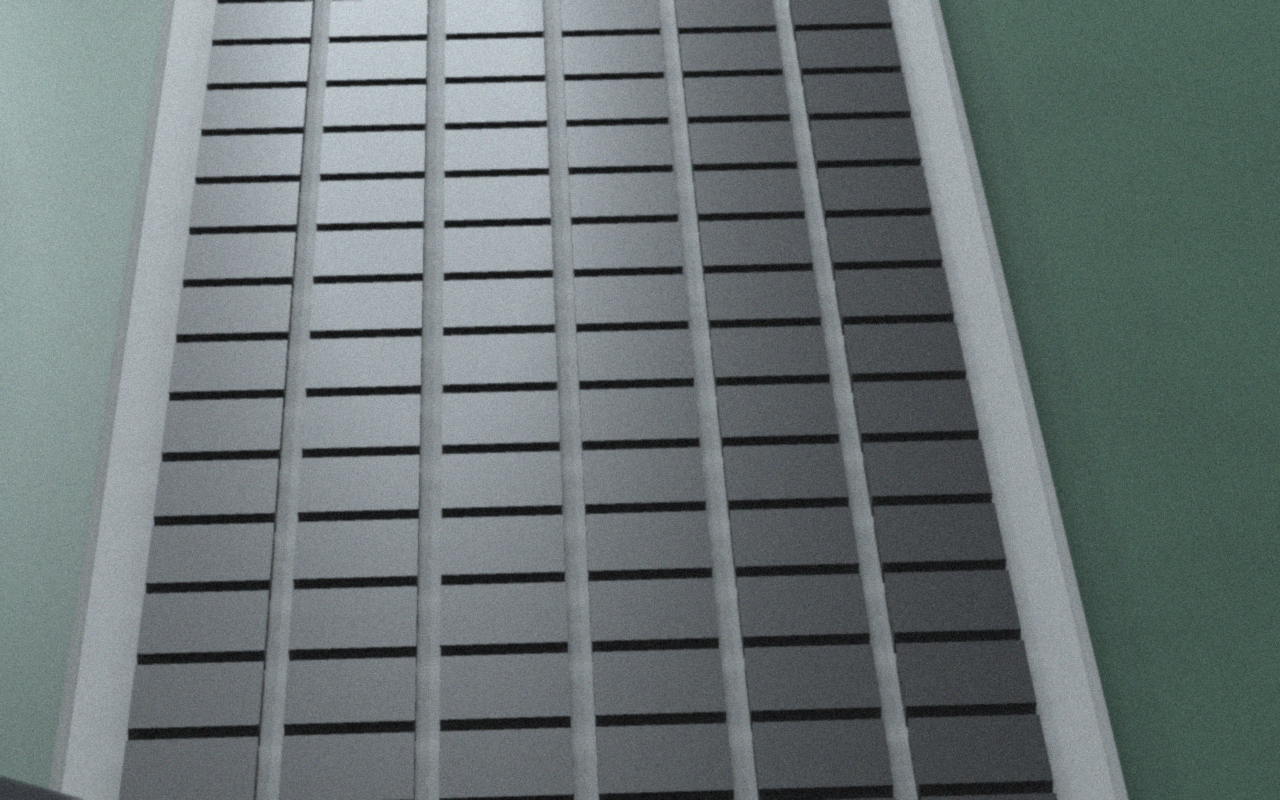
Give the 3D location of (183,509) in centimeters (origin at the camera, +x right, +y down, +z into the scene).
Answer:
(-6.0, 1.4, 66.2)

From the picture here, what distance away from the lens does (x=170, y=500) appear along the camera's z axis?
0.67m

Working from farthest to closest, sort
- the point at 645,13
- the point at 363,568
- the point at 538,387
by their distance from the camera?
the point at 645,13
the point at 538,387
the point at 363,568

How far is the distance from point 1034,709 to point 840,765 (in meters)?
0.03

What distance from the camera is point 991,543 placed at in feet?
2.13

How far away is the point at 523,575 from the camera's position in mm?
645

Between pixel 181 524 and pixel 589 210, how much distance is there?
0.11 m

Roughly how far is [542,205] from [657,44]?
0.07 m

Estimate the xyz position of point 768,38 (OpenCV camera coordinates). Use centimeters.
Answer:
(2.1, -5.9, 81.1)

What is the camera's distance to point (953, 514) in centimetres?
65.8

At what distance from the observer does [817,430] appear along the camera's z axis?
681 millimetres

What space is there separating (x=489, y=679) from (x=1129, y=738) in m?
0.08

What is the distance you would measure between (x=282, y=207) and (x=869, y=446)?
119 millimetres

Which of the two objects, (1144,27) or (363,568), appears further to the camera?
(1144,27)

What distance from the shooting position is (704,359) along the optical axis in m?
0.71

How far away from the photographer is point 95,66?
850 mm

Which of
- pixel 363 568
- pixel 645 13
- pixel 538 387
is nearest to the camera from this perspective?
pixel 363 568

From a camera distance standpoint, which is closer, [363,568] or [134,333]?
[363,568]

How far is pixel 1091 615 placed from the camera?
2.190ft

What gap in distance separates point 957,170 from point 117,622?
18.4 cm

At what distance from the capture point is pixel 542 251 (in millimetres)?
736

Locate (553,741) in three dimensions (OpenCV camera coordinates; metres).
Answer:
(-0.010, 0.041, 0.605)

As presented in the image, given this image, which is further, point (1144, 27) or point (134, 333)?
point (1144, 27)
